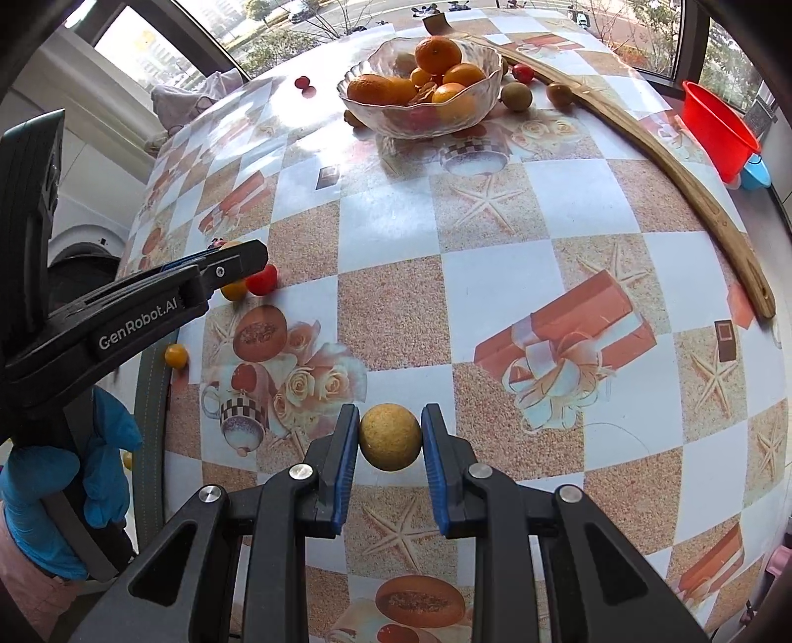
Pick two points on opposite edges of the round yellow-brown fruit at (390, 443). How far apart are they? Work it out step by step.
True span ≈ 2.7 cm
Opposite edges: (390, 403), (390, 472)
Apparent span = 472 - 403 = 69 px
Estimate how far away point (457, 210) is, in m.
0.17
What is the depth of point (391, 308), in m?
0.17
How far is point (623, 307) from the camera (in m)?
0.13
